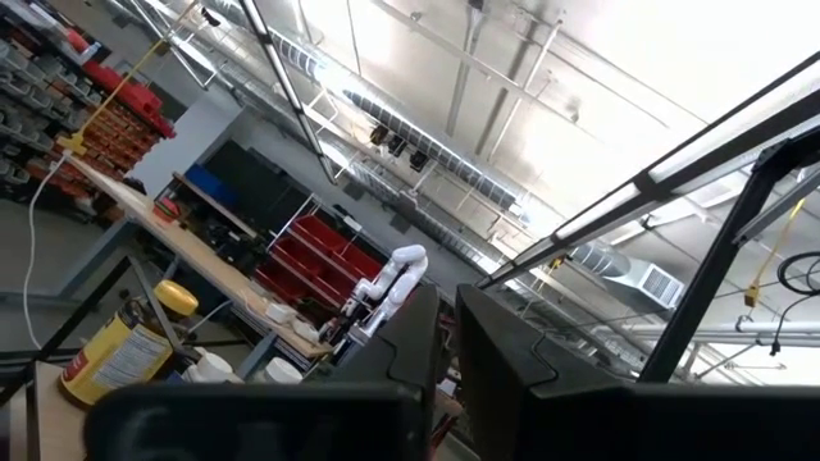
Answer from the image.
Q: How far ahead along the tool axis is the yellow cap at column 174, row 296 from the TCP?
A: About 30.9 centimeters
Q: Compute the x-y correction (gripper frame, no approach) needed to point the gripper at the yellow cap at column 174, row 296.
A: Left by 27.5 centimeters, down by 16.6 centimeters
